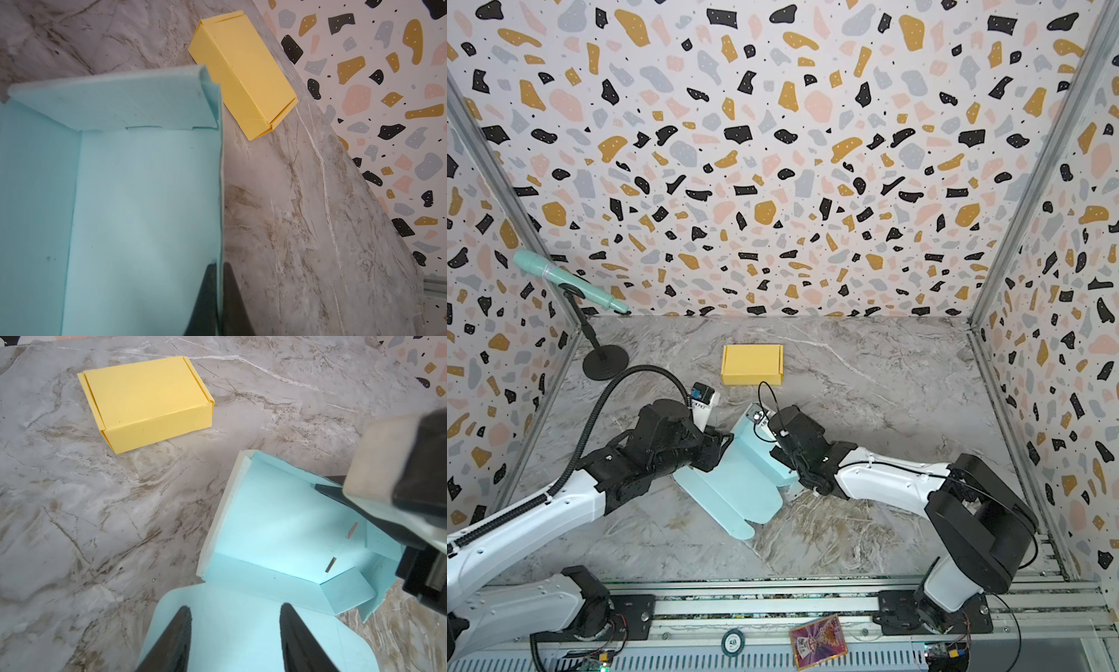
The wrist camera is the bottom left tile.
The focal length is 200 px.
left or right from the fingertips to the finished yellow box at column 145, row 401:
left
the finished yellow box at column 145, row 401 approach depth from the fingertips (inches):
9
